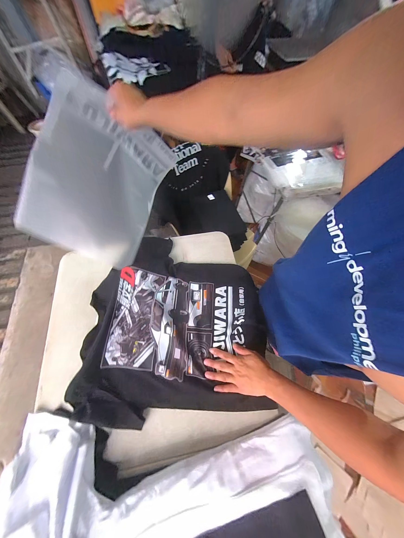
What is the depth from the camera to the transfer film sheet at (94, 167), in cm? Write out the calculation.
Edges: (95, 82), (37, 239)
Physical size across the line of sight ≈ 47.1 cm
Size in pixels = √((95 - 37)² + (239 - 82)²) = 167 px
Focal length ≈ 170 px
Distance from the camera = focal length · physical size / size in pixels = 170 · 47.1 / 167 = 47.9 cm
